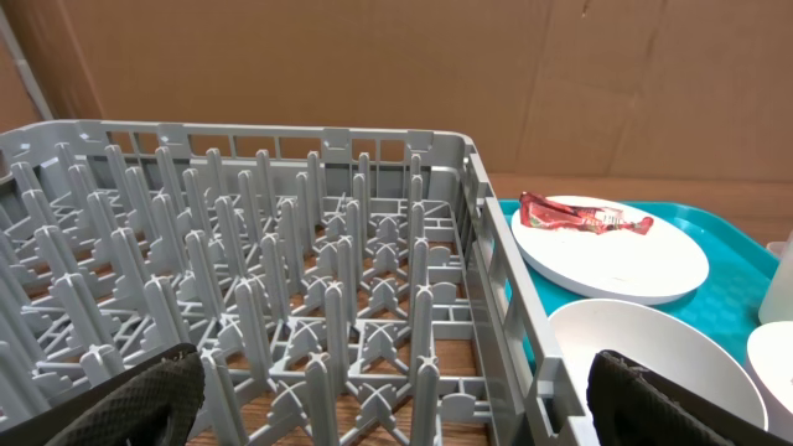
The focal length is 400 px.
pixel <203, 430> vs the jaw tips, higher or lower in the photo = Lower.
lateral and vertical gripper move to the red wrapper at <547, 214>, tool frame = Right: 16.5 cm, down: 11.6 cm.
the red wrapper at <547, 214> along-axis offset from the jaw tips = 33.5 cm.
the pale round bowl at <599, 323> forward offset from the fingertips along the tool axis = 16.3 cm.
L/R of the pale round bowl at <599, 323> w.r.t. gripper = Right.
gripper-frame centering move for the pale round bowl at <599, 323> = Right: 14.9 cm, down: 12.4 cm.
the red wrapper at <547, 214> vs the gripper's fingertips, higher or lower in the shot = Higher.
